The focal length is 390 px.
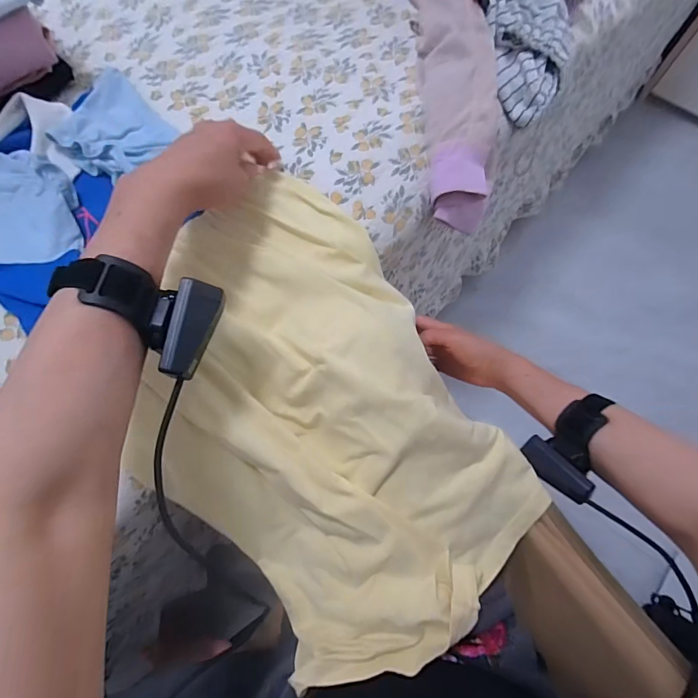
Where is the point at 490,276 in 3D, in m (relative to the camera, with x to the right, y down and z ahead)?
(0.368, -0.188, 1.042)

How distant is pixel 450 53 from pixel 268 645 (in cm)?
69.0

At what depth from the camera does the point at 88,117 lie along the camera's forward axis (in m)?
0.435

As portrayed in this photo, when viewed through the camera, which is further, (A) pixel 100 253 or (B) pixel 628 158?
(B) pixel 628 158

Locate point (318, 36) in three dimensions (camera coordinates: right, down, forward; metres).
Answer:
(-0.039, -0.390, 0.502)

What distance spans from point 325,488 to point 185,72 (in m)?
0.510

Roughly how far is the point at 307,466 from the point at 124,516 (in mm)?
167

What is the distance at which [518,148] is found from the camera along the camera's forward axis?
1.857 ft

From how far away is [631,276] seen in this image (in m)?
1.007

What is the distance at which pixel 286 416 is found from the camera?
0.370 meters

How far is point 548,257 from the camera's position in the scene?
103.4 centimetres

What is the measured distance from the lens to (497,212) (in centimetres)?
68.2

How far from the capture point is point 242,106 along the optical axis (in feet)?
1.522

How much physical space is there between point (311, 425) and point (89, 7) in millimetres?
622

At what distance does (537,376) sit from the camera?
0.427 metres

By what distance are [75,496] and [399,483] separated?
246mm

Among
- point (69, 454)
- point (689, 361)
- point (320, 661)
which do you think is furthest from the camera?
point (689, 361)

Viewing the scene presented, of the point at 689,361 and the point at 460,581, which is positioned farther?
the point at 689,361

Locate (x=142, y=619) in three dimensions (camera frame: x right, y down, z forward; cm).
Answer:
(-25.7, 33.7, 47.6)

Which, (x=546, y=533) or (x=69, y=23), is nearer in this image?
(x=546, y=533)

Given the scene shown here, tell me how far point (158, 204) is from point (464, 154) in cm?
30.1

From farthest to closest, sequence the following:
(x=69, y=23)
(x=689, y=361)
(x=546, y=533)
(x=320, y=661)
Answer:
(x=689, y=361) > (x=69, y=23) > (x=546, y=533) > (x=320, y=661)

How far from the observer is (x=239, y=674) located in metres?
0.411
